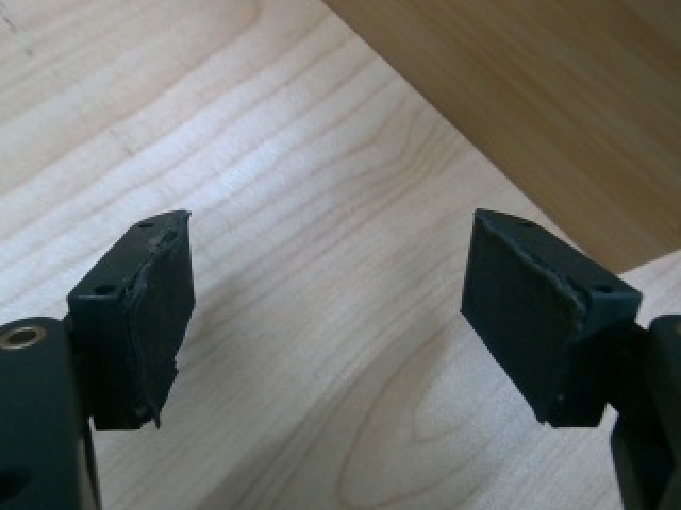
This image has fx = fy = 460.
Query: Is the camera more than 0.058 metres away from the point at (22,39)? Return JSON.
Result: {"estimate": true}
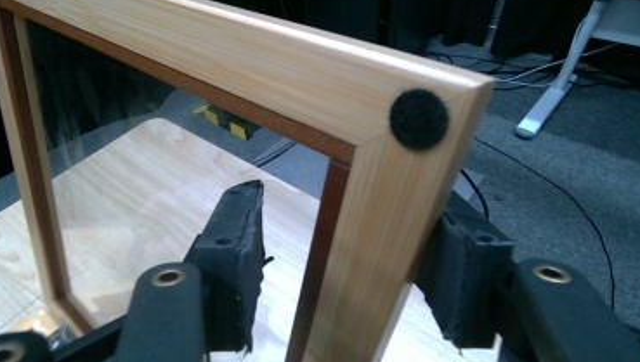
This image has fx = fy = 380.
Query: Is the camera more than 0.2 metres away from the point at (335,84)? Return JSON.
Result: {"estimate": false}
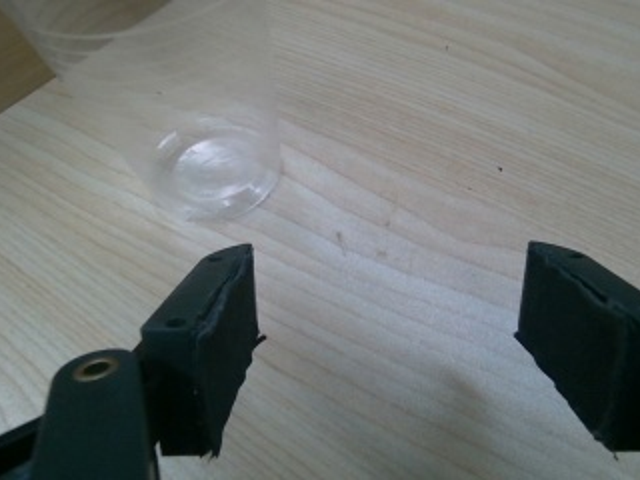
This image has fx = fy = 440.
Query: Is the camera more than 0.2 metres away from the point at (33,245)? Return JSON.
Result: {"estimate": false}
